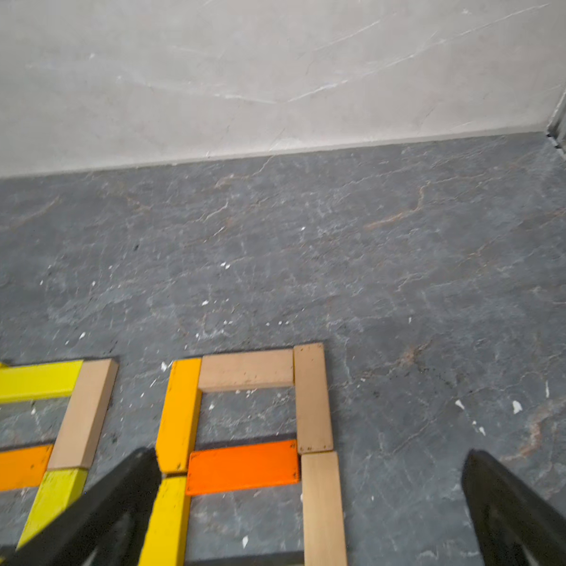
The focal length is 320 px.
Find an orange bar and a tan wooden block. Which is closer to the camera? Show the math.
Orange bar: pixel (255, 466), depth: about 25.4 cm
Tan wooden block: pixel (245, 370), depth: about 29.9 cm
Depths: 25.4 < 29.9
Closer to the camera: orange bar
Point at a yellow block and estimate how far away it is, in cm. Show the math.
Pixel: (47, 380)
Edges: (32, 365), (35, 399)
Apparent size = sqrt((35 - 32)^2 + (399 - 365)^2) = 34 px
Real size: about 3.4 cm
Distance = focal length * real size / apparent size = 320 * 3.4 / 34 = 32.0 cm
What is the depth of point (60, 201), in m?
0.487
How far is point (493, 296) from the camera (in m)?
0.341
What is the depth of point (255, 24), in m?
0.414
